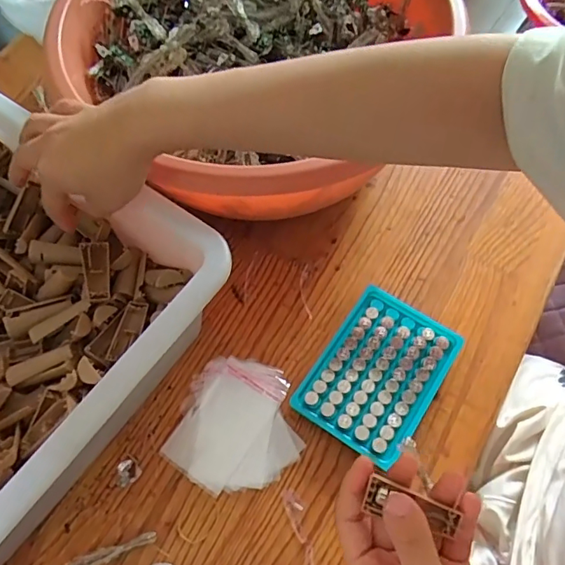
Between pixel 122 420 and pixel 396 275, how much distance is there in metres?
0.281

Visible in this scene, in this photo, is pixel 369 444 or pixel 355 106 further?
pixel 369 444

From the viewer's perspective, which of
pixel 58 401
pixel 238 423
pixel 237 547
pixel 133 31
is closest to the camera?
pixel 58 401

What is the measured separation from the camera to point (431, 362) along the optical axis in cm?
42.0

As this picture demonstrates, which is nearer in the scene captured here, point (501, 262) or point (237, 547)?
point (237, 547)

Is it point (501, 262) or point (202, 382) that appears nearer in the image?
point (202, 382)

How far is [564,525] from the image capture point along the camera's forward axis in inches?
14.09

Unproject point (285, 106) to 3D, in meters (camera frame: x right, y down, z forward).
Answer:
(0.002, -0.099, 0.283)

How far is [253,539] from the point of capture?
0.380 meters

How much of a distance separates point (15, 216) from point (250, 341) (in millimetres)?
231

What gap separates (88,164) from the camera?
31.9 centimetres

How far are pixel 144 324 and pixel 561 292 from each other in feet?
1.543

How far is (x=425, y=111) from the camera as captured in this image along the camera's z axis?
0.266 m

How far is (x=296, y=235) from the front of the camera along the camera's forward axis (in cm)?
49.8

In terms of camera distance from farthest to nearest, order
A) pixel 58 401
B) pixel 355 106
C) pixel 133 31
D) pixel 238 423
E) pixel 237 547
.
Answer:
pixel 133 31 → pixel 238 423 → pixel 237 547 → pixel 58 401 → pixel 355 106

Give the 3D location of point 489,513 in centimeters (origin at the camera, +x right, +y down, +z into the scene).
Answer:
(16.6, 18.5, 40.1)

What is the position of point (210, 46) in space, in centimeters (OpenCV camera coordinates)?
(-6.8, -22.6, 47.8)

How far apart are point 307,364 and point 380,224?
0.167m

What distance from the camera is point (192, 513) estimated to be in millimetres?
388

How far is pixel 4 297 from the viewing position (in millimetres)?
397

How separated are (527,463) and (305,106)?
1.106 ft

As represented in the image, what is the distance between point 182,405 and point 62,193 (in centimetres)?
19.7

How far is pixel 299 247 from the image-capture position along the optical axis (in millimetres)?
495
